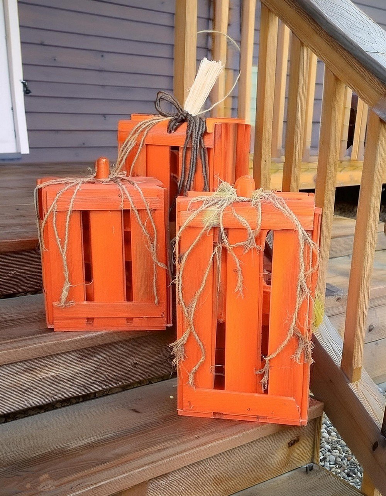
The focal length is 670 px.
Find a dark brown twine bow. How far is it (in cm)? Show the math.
Location: (190, 139)
Opposite edges: (172, 95), (204, 190)
Size in pixels = √((204 − 172)² + (190 − 95)²) = 100 px
Physical size ≈ 24.7 cm
Depth = focal length × physical size ÷ size in pixels = 670 × 24.7 ÷ 100 = 165.5 cm
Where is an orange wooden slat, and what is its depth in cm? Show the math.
Location: (283, 318)
Opposite edges: (284, 231), (284, 395)
Size in pixels = 395 − 231 = 164 px
Physical size ≈ 35.2 cm
Depth = focal length × physical size ÷ size in pixels = 670 × 35.2 ÷ 164 = 143.8 cm
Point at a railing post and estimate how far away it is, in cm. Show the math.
Location: (329, 166)
Opposite edges: (323, 297), (329, 69)
Size in pixels = √((329 − 323)² + (297 − 69)²) = 228 px
Physical size ≈ 55.0 cm
Depth = focal length × physical size ÷ size in pixels = 670 × 55.0 ÷ 228 = 161.6 cm
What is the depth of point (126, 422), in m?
1.51
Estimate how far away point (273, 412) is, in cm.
148.4
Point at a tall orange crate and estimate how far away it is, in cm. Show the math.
Location: (245, 313)
Opposite edges: (241, 419), (248, 202)
Size in pixels = √((248 − 241)² + (419 − 202)²) = 217 px
Physical size ≈ 47.2 cm
Depth = focal length × physical size ÷ size in pixels = 670 × 47.2 ÷ 217 = 145.7 cm
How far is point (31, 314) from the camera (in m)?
1.68
